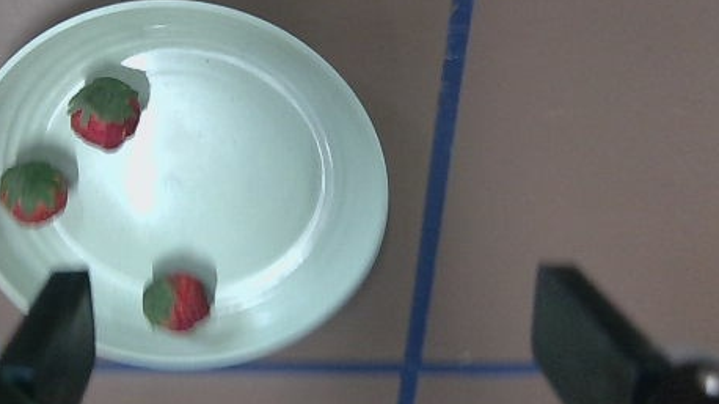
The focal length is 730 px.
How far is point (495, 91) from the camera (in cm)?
34.5
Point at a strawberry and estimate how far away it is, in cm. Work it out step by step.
Pixel: (105, 109)
Edge pixels: (81, 137), (130, 89)
Apparent size = √((130 − 81)² + (137 − 89)²) = 69 px
True size ≈ 3.0 cm
Depth = focal length × true size ÷ apparent size = 730 × 3.0 ÷ 69 = 31.7 cm
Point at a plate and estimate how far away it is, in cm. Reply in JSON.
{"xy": [248, 176], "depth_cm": 35.8}
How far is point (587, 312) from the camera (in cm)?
12.1
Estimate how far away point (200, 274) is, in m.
0.380
